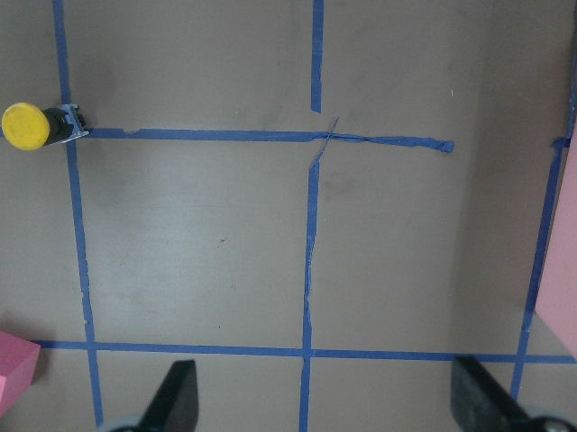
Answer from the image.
[request] Find the distance between the spot at column 243, row 265 and the camera. Report lengths in centimetres.
[reply] 44.1 centimeters
[request] I want to know how far the spot at column 434, row 386 is from the camera. Report lengths in centimetres.
[reply] 47.1 centimeters
[request] How far is the spot at column 407, row 235 to the spot at column 243, row 265? Report lengths in centimetres.
[reply] 17.3 centimeters
[request] What is the direct line distance between the spot at column 381, row 211 and the spot at column 234, row 337? Report lengths in centimetres.
[reply] 21.1 centimeters
[request] What's the range from the camera to the spot at column 132, row 127? Report lengths in centimetres.
[reply] 41.0 centimeters
[request] what depth is the spot at column 53, row 184 at
Report lengths in centimetres.
[reply] 42.6 centimeters
[request] What's the depth of the spot at column 234, row 337 in this frame? Report lengths in centimetres.
[reply] 46.2 centimeters
[request] Under 90 centimeters from the camera, the spot at column 381, row 211? (yes/no)
[reply] yes
